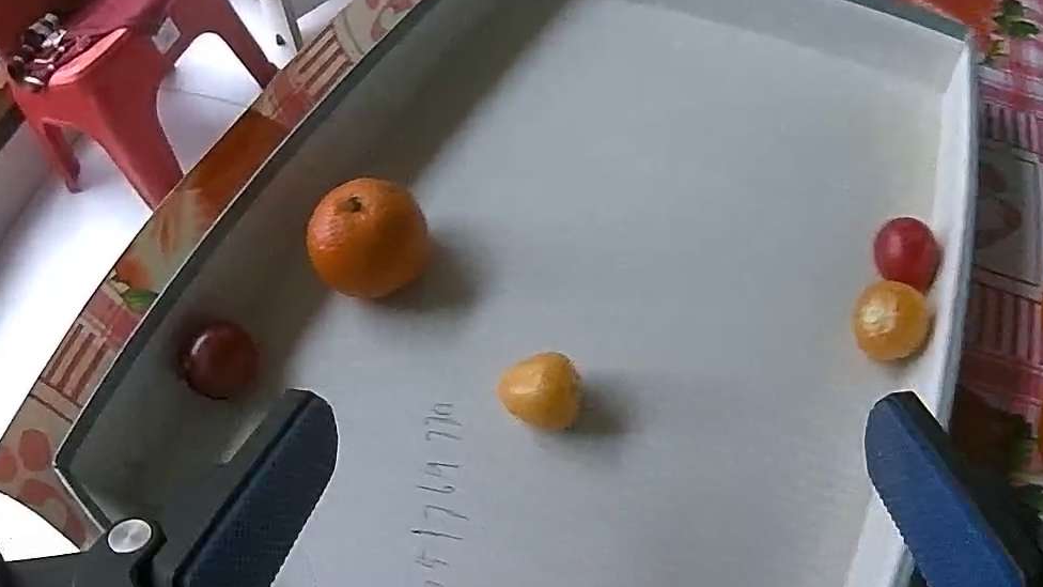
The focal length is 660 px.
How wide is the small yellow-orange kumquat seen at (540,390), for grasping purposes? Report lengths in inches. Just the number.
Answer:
0.8
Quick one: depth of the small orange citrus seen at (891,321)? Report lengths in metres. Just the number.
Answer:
0.173
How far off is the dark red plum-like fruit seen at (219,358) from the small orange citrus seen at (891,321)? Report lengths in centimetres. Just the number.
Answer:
19.8
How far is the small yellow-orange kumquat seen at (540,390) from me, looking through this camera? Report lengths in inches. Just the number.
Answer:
6.4
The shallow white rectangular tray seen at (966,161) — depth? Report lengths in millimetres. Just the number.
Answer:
190
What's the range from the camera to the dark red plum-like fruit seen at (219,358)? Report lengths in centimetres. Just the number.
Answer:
17.2
